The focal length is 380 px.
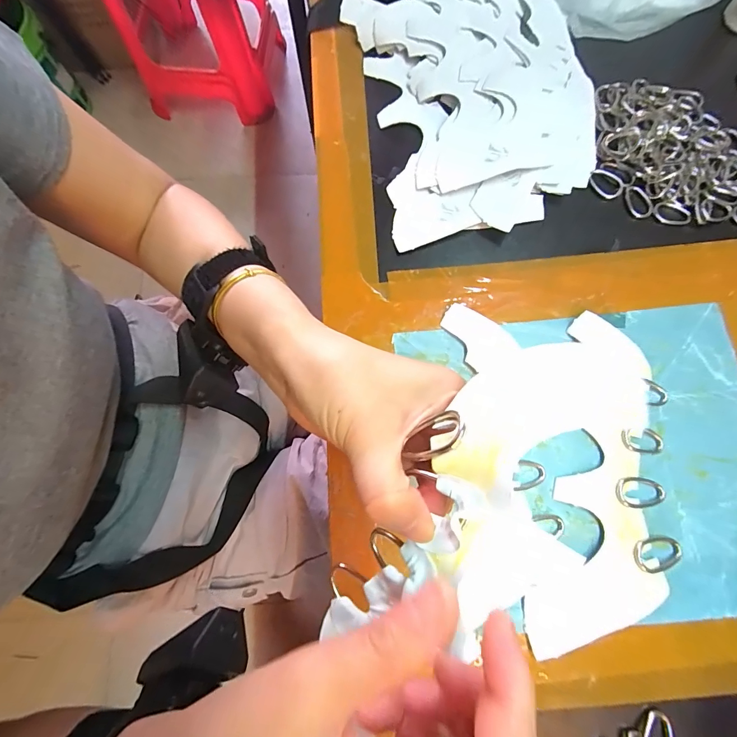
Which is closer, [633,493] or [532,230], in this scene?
[633,493]

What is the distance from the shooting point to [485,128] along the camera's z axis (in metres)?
0.300

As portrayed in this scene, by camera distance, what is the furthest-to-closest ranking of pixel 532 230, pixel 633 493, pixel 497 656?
pixel 532 230, pixel 633 493, pixel 497 656

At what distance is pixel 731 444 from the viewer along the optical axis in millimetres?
262

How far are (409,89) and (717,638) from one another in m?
0.463

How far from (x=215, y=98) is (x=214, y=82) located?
4.4 centimetres

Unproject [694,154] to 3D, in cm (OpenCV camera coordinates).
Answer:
(26.8, -17.5, 31.0)

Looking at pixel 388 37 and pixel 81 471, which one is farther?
pixel 388 37

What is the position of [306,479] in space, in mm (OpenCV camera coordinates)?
(-60, 108, 368)

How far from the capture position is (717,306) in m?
0.287

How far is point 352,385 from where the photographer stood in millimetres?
165

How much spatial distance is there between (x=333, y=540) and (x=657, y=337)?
0.277 m

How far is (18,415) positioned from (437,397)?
8.01 inches

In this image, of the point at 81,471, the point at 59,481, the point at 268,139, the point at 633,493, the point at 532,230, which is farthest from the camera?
the point at 268,139

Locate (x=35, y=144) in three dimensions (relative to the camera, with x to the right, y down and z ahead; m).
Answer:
(-0.167, -0.112, 0.189)

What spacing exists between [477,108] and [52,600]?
21.69 inches

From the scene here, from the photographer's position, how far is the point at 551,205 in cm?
30.7

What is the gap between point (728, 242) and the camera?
0.989 feet

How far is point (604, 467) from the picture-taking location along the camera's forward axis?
0.257 metres

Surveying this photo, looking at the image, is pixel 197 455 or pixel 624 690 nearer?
pixel 624 690

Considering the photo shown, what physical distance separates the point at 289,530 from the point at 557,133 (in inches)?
16.85

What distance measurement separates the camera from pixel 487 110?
309mm

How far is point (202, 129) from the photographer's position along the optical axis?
118.9cm
